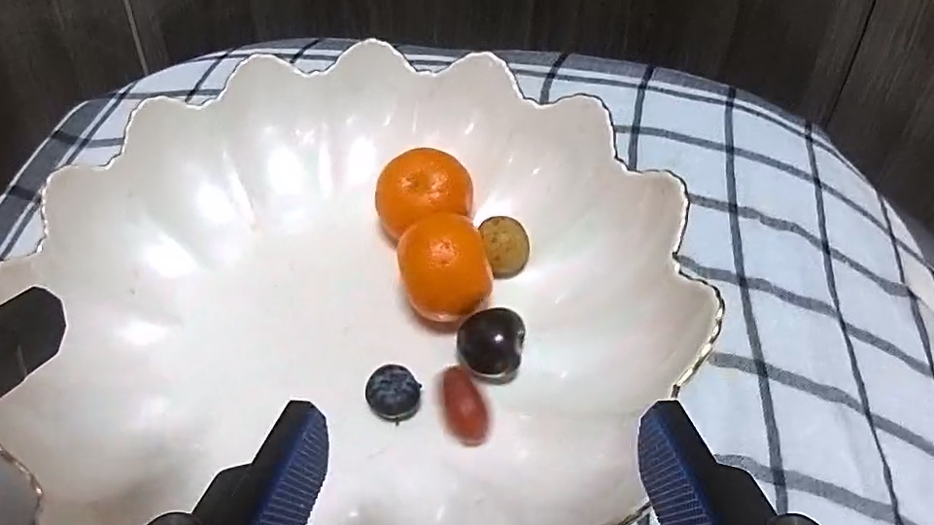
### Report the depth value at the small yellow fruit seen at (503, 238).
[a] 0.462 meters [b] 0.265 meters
[b] 0.265 meters

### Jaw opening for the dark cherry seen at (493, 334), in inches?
1.0 inches

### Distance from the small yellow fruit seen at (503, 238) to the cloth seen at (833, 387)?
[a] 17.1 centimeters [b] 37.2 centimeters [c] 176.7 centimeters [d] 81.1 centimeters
[a] 17.1 centimeters

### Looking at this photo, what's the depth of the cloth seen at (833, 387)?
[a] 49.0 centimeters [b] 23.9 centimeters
[b] 23.9 centimeters

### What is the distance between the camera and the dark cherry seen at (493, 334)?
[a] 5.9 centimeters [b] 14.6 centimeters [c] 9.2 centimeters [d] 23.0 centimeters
[d] 23.0 centimeters

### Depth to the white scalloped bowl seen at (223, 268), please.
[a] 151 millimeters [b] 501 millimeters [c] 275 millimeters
[c] 275 millimeters

